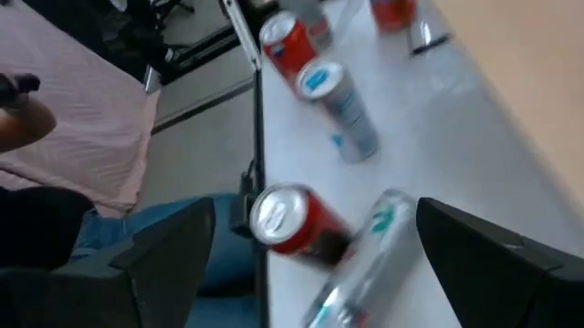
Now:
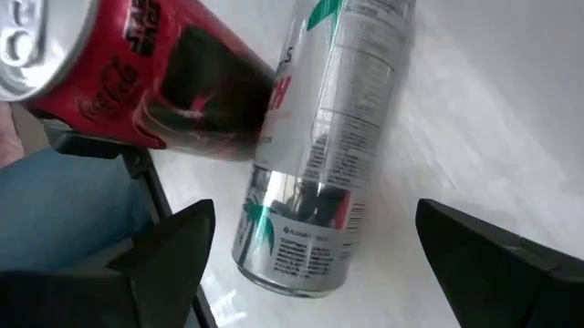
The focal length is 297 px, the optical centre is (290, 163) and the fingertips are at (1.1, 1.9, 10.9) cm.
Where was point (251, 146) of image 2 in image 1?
[332, 271]
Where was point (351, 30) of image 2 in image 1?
[391, 241]
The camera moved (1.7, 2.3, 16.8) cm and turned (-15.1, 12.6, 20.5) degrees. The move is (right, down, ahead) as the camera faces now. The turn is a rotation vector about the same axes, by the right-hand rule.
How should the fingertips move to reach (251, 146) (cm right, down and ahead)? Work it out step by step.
Same point in image 1: (332, 271)
Lens distortion: small
Without the rotation = (332, 271) rotated by (15.1, -12.6, -20.5) degrees = (286, 180)
Disparity in x = 286 − 251 = 35 px
Pixels from centre = 286 − 290 = -4 px
Depth = (focal length × move right − pixels from centre × move ahead) / disparity = (297 × 1.7 − (-4) × 16.8) / 35 = (504.9 − (-67.2)) / 35 = 572.1 / 35 = 16.3 cm
Right of the camera = (x − centre x) × depth / focal length = (251 − 290) × 16.3 / 297 = -2.1 cm
Down from the camera = (y − centre y) × depth / focal length = (146 − 163) × 16.3 / 297 = -0.9 cm
From the fingertips = (right, down, depth) − fingertips = (-2.1, -0.9, 16.3) − (1.1, 1.9, 10.9) = (-3.2, -2.8, 5.4) cm
Between the fingers? no
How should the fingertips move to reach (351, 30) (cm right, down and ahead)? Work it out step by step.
Same point in image 1: (391, 241)
Lens distortion: small
Without the rotation = (391, 241) rotated by (15.1, -12.6, -20.5) degrees = (328, 134)
Disparity in y = 134 − 30 = 104 px
Pixels from centre = 134 − 163 = -29 px
Depth = (focal length × move down − pixels from centre × move ahead) / disparity = (297 × 2.3 − (-29) × 16.8) / 104 = (683.1 − (-487.2)) / 104 = 1170.3 / 104 = 11.3 cm
Right of the camera = (x − centre x) × depth / focal length = (351 − 290) × 11.3 / 297 = 2.3 cm
Down from the camera = (y − centre y) × depth / focal length = (30 − 163) × 11.3 / 297 = -5.1 cm
From the fingertips = (right, down, depth) − fingertips = (2.3, -5.1, 11.3) − (1.1, 1.9, 10.9) = (1.2, -7.0, 0.4) cm
Between the fingers? no
